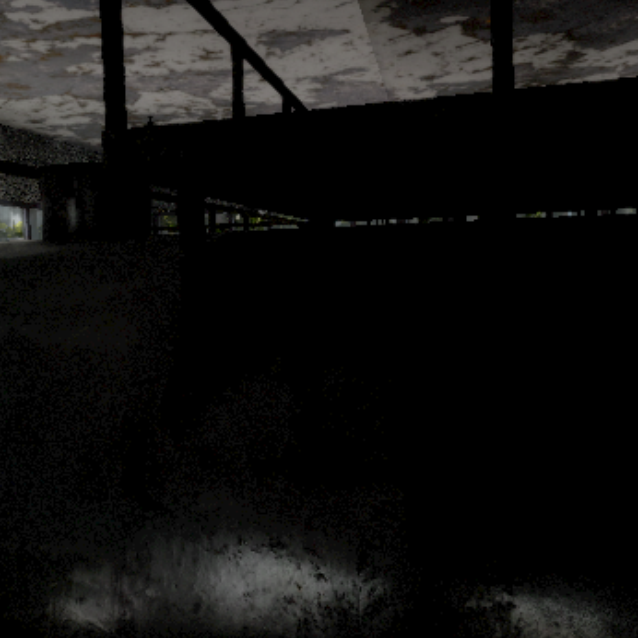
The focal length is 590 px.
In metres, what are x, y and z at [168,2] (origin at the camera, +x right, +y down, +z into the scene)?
(-1.98, -4.13, 7.30)

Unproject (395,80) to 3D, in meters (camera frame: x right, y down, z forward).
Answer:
(1.43, -4.69, 11.52)

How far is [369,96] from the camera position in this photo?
41.5ft

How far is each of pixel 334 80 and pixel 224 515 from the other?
1064 cm

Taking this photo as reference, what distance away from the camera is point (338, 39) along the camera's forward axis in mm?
9087

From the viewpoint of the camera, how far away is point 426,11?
8.25m

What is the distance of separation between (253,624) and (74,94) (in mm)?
11701

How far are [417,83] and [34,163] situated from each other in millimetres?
9717

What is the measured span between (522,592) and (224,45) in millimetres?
9024

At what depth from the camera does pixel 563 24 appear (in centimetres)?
913

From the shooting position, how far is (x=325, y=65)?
406 inches

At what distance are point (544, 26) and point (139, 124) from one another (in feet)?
30.4

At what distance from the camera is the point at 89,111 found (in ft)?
41.0

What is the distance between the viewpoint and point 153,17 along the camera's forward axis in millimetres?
7725

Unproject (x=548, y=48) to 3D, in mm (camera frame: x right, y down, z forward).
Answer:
(3805, -4588, 10216)

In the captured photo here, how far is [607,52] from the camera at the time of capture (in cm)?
1063

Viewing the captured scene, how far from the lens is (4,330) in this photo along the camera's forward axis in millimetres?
2639
